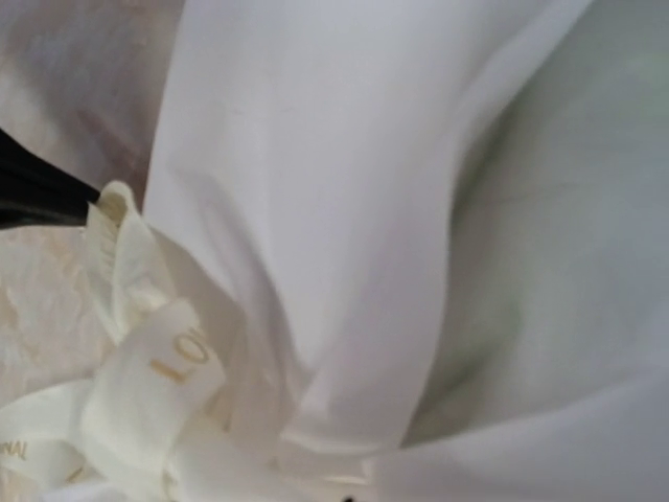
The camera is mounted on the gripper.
which farther the point at (267, 89) or the point at (134, 154): The point at (134, 154).
closest to lens, the point at (213, 261) or the point at (116, 188): The point at (213, 261).
the point at (99, 28) camera distance: 11.0 inches.
depth reading for the point at (261, 195): 5.6 inches.
the point at (176, 110) distance from lens: 6.2 inches.
straight-line distance the point at (116, 188) to the point at (213, 261): 3.3 inches.
3D dist the point at (261, 195) to the point at (134, 154): 5.1 inches.
